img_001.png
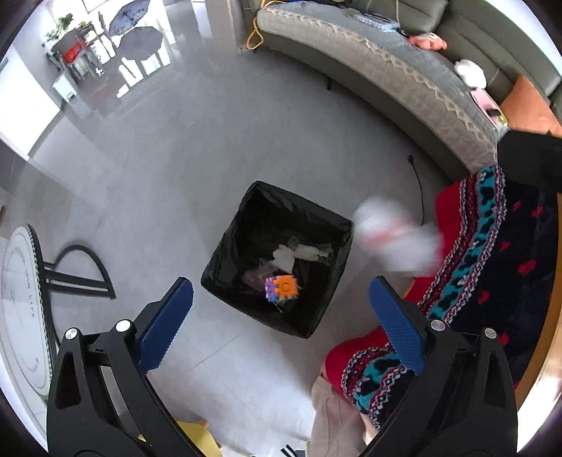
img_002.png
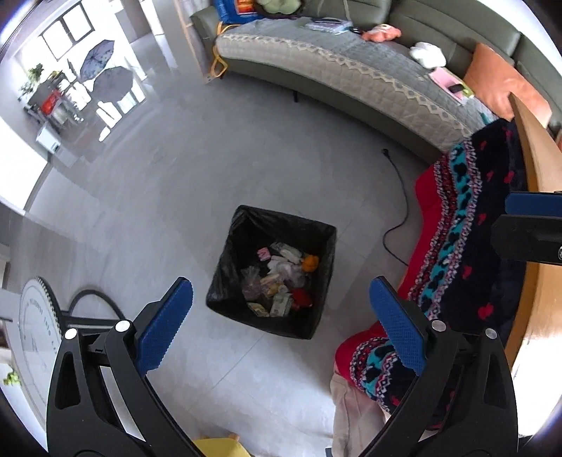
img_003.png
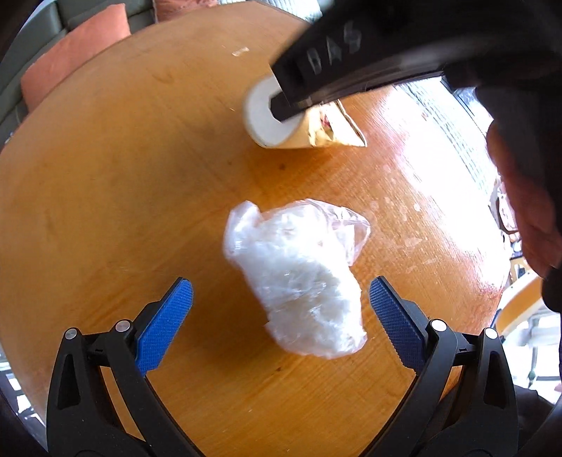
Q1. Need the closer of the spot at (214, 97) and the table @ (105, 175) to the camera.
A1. The table @ (105, 175)

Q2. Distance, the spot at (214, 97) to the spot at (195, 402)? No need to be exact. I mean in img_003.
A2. 275 mm

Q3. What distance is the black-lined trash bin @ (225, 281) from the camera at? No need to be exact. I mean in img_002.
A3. 601 mm

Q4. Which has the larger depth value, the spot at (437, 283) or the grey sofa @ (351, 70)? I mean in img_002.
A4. The grey sofa @ (351, 70)

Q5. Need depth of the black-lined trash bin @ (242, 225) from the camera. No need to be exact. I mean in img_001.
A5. 623 mm

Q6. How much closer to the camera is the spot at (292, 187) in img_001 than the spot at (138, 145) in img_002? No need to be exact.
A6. 296 mm

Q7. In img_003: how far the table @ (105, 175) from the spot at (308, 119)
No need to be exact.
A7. 183 mm

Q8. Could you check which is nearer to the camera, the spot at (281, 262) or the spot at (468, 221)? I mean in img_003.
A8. The spot at (281, 262)

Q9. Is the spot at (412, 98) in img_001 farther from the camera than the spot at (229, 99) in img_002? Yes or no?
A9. No

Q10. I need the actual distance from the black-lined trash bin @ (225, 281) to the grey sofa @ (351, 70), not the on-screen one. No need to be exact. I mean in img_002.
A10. 856 mm

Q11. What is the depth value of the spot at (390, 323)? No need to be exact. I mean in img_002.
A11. 85 mm

